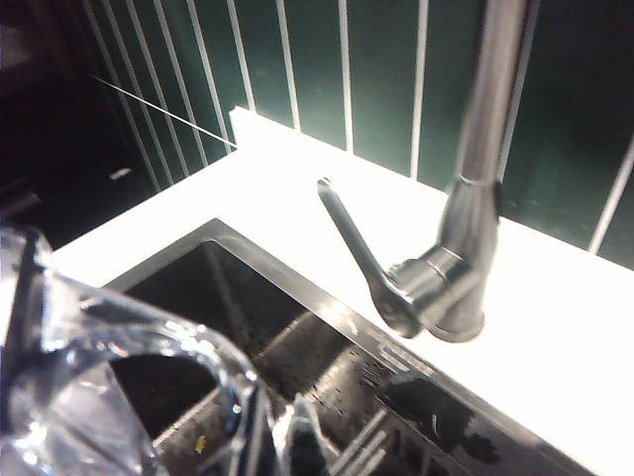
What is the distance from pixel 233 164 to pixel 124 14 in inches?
11.36

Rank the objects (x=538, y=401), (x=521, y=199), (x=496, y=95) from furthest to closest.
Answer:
(x=521, y=199) → (x=538, y=401) → (x=496, y=95)

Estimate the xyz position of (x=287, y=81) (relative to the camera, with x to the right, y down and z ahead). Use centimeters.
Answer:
(-3.7, -16.3, 47.5)

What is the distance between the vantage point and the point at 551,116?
30.0 cm

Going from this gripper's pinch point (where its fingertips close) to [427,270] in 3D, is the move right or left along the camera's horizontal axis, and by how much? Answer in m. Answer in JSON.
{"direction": "right", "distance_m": 0.076}

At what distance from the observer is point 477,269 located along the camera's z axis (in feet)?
0.98

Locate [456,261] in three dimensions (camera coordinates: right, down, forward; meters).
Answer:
(0.087, 0.016, 0.294)

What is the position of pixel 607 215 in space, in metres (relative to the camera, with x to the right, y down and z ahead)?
(0.194, -0.014, 0.309)

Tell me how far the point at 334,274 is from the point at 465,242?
0.16 m

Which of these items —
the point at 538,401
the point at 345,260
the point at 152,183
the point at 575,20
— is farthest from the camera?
the point at 152,183

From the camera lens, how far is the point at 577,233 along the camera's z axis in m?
0.33

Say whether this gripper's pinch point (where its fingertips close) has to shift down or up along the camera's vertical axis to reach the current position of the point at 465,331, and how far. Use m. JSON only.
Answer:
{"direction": "down", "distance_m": 0.036}

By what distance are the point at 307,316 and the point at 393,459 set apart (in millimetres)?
130

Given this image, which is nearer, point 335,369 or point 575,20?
point 575,20

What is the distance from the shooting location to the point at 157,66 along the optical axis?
663 mm

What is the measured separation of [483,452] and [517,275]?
0.15 meters

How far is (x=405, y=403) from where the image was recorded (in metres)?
0.31

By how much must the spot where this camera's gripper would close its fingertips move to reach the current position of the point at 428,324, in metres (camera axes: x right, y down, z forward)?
(0.076, 0.018, 0.189)

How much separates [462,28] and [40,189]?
0.93 metres

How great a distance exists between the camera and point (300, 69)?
17.76 inches

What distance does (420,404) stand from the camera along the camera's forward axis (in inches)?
12.24

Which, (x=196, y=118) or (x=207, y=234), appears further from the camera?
(x=196, y=118)

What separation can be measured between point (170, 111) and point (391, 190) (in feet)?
1.43

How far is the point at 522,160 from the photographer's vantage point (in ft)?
1.09

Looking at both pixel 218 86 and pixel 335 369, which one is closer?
pixel 335 369

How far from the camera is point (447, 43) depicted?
1.066 ft

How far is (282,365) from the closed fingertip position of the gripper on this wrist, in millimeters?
427
